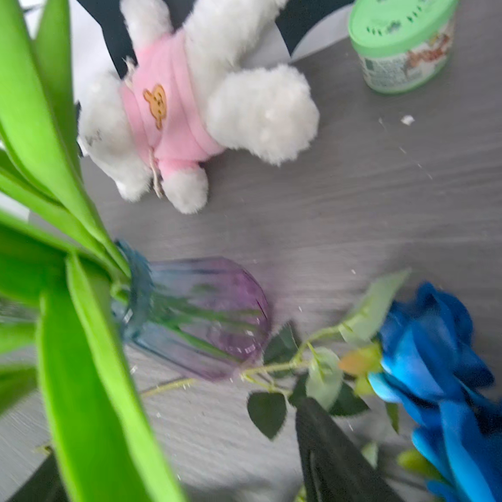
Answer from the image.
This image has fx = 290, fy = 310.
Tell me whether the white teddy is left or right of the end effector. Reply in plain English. Left, no doubt.
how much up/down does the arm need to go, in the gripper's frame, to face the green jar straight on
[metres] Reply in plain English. Jog 0.125 m up.
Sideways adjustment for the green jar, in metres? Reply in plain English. Something like 0.126 m to the right.
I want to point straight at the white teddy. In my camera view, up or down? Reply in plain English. Camera frame says up.
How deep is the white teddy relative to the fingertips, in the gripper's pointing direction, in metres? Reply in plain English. It's 0.249 m.
